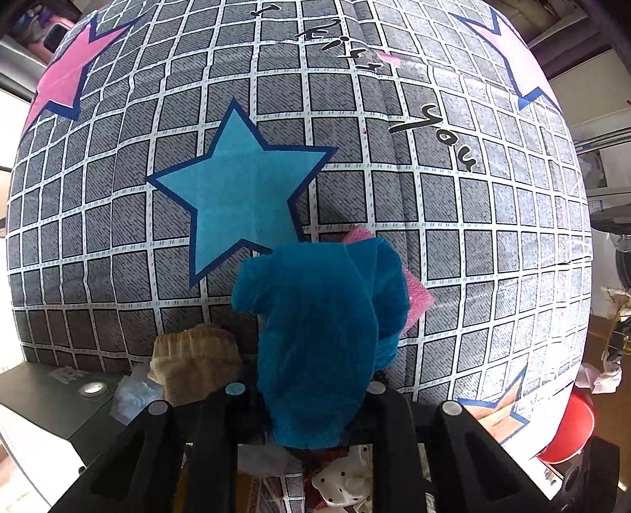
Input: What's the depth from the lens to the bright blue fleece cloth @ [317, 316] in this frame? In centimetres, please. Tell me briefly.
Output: That's 8.0 cm.
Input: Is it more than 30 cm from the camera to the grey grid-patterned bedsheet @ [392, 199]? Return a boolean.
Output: False
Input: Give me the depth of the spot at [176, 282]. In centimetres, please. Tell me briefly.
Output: 16.2 cm.
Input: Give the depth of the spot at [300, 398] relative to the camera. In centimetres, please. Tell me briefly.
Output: Somewhere near 7.4 cm.
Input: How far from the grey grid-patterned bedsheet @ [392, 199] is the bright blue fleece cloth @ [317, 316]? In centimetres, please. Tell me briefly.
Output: 12.6 cm
